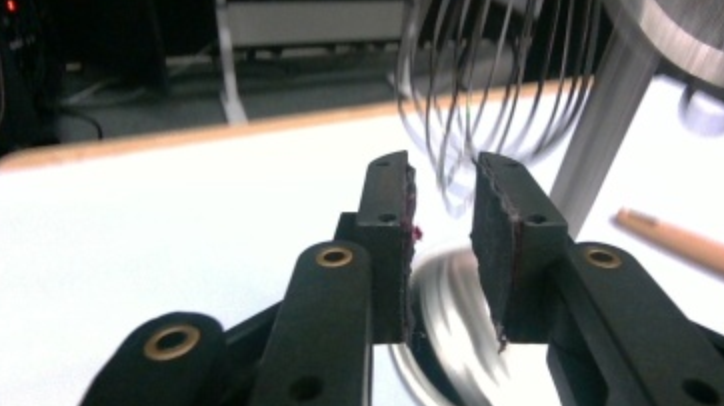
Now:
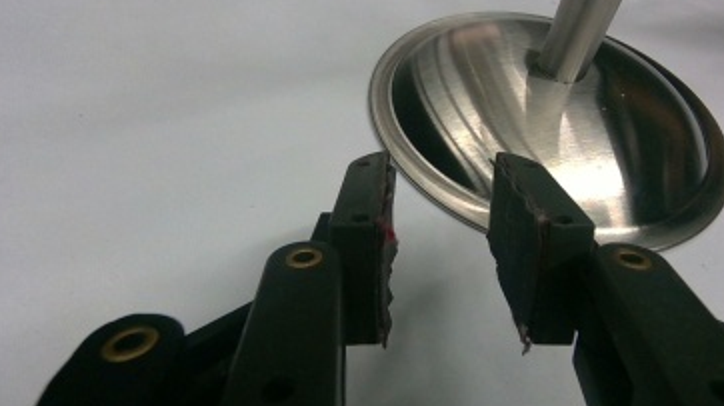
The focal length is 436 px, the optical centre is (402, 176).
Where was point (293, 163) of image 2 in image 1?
hidden
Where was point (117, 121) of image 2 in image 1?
hidden
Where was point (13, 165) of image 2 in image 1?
hidden
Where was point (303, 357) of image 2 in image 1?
on the gripper
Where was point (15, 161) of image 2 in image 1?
hidden
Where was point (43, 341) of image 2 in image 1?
out of view
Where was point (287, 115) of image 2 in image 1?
hidden
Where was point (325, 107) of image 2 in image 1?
hidden
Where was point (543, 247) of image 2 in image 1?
on the gripper
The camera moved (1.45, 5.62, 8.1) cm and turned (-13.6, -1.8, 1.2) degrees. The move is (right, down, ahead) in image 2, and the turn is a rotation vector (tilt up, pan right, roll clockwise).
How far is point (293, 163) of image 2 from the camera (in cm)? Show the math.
Match in image 1: hidden, so can't triangulate
Depth by eye ≈ 15.3 cm
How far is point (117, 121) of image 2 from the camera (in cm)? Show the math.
Match in image 1: hidden, so can't triangulate
Depth by eye ≈ 16.0 cm
